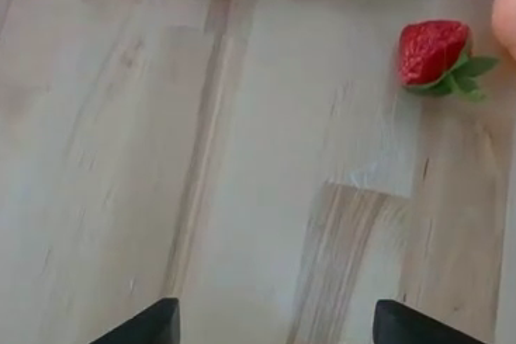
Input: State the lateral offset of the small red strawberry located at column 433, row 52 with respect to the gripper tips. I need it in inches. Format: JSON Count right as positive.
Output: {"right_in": 2.9}
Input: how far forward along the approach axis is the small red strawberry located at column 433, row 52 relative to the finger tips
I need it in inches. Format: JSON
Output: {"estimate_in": 4.5}
